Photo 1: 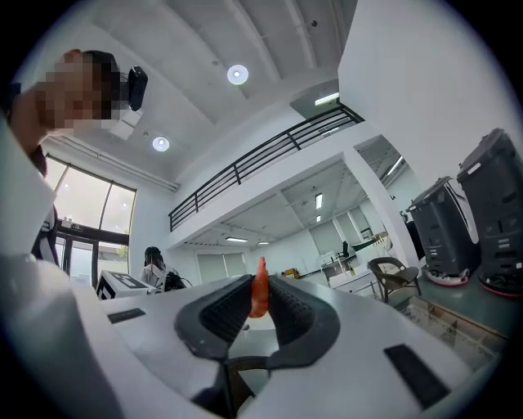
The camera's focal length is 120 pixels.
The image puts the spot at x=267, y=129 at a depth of 2.90m.
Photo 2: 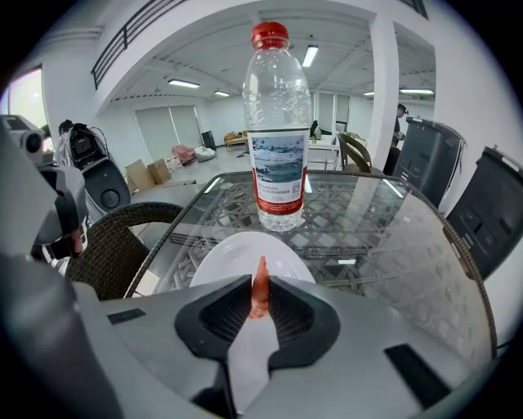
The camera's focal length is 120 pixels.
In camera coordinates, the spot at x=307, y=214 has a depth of 0.20m.
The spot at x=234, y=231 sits 0.19m from the camera.
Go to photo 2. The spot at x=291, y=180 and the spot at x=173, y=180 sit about 3.94m from each other.
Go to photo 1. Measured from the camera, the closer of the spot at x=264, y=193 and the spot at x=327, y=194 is the spot at x=264, y=193.
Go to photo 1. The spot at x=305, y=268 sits 5.74m from the camera.
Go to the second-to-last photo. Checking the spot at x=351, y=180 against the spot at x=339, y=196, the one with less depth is the spot at x=351, y=180.
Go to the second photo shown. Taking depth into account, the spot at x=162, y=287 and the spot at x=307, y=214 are 0.24m apart.
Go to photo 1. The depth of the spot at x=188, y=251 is 3.85m.
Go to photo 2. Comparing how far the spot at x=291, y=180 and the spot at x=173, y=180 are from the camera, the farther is the spot at x=173, y=180.
